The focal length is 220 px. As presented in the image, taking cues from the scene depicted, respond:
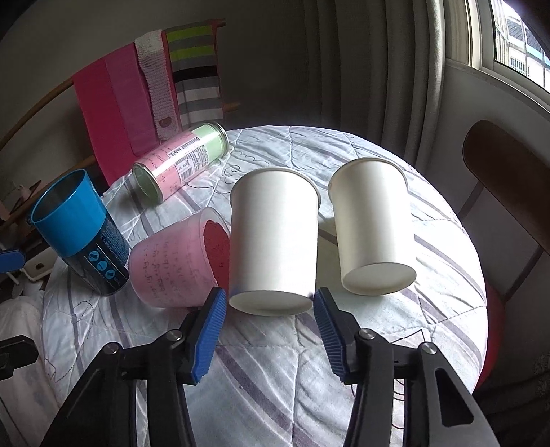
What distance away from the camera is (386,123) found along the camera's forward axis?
2.173ft

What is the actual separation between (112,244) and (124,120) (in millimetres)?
955

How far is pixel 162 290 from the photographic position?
4.82 inches

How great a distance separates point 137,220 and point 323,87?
1029 millimetres

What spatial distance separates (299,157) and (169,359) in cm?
29.1

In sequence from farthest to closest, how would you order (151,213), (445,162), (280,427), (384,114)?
(384,114) → (445,162) → (151,213) → (280,427)

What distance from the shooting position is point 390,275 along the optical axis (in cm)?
12.3

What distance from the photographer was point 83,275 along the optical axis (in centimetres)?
13.8

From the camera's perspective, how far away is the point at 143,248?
0.132 m

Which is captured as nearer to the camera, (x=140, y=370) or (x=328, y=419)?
(x=140, y=370)

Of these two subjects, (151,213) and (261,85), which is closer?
(151,213)

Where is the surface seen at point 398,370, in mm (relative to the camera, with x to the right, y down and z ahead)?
(46, 53, 59)

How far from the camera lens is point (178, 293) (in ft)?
0.401

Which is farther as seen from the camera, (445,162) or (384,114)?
(384,114)

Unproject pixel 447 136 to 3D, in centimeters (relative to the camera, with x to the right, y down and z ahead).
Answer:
(55.6, -29.2, 51.6)

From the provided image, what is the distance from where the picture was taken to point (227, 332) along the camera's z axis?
0.137 meters

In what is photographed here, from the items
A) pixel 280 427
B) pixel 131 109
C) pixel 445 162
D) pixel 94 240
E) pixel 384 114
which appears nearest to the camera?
pixel 280 427

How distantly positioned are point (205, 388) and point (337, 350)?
0.095 metres

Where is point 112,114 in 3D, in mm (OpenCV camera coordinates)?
(-729, -516, 723)

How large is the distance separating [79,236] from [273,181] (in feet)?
0.496

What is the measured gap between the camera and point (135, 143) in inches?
33.31

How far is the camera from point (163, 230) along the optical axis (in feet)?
0.464

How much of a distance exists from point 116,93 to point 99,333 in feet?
3.400
